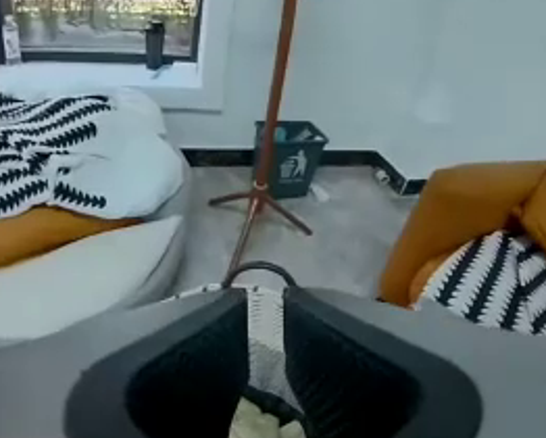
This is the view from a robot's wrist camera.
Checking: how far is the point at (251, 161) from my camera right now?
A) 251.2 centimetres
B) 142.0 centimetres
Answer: B
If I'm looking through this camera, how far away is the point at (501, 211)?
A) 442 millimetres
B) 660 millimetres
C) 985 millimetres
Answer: B
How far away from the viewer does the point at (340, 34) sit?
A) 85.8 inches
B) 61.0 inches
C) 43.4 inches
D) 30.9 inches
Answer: C
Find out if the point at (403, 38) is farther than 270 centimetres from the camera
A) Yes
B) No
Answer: B
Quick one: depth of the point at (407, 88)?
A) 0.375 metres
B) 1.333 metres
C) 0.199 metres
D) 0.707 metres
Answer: B
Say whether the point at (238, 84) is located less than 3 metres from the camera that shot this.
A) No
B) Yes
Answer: B
